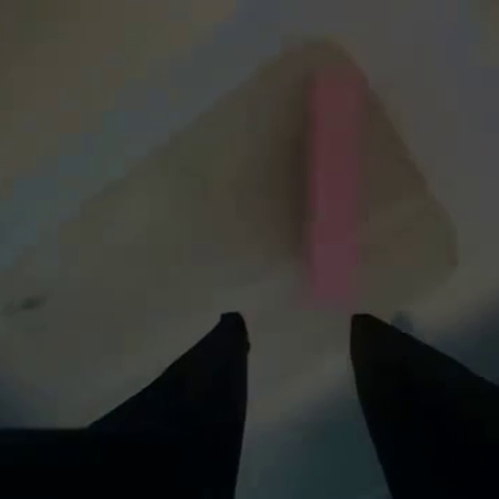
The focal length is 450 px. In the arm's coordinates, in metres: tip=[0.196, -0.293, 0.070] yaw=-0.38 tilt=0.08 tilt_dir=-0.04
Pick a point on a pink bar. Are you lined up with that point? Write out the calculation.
Pink bar: pixel (334, 180)
Where the gripper would land: (271, 240)
Error right in the picture ≈ 0.025 m
Error up in the picture ≈ 0.024 m
Picture right, in the arm's axes = (cos(yaw), sin(yaw)) = (cos(-0.38), sin(-0.38)) = (0.929, -0.371)
Picture up, in the arm's axes = (-sin(yaw), cos(yaw)) = (0.371, 0.929)
Move = error right · picture right + error up · picture up = 0.025 · (0.929, -0.371) + 0.024 · (0.371, 0.929) = (0.032, 0.013) m
Target = tip + move = (0.196, -0.293) + (0.032, 0.013) = (0.228, -0.280) m
Distance to move = √(0.032² + 0.013²) = 0.035 m
Lined up (within 0.02 m)? 0.035 ≥ 0.02, so no
